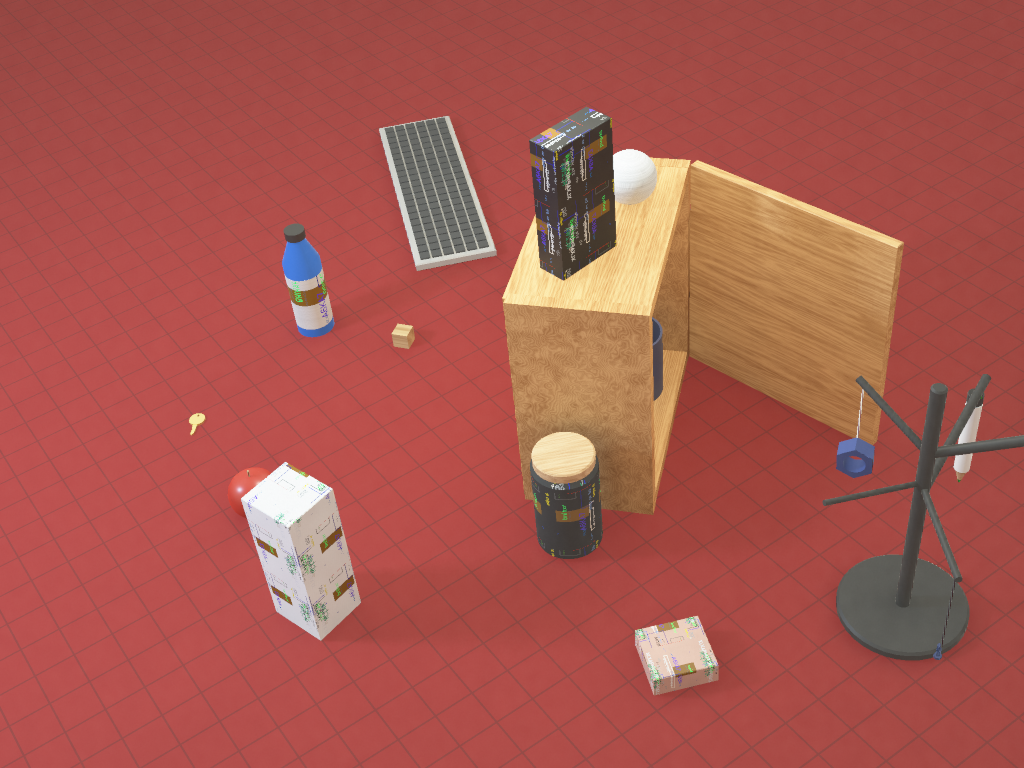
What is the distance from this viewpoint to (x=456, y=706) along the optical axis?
4.984 feet

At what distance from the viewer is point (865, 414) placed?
1.736 metres

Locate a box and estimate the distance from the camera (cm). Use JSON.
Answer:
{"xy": [302, 549], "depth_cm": 150.6}

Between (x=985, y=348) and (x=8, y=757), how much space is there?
137.1 cm

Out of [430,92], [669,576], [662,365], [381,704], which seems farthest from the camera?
[430,92]

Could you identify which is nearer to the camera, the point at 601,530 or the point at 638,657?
the point at 638,657

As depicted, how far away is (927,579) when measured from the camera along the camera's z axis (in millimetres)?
1579

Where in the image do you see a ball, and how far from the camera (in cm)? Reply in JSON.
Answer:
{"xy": [633, 176], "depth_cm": 160.9}

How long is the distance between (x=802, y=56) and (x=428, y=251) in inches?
34.88

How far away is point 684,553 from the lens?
1.658m

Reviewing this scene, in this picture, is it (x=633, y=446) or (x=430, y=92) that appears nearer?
(x=633, y=446)

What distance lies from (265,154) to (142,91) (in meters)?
0.389

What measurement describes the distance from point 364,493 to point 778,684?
1.956 ft

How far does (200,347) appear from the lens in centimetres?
203.9

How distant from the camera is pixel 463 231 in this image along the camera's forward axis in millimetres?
2178

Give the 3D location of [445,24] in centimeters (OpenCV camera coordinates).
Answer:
(-13.6, -73.6, 275.8)

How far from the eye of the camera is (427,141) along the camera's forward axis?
7.851 feet

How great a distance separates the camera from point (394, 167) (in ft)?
7.689

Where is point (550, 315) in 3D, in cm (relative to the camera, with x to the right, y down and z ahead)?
(4.4, -7.8, 152.8)
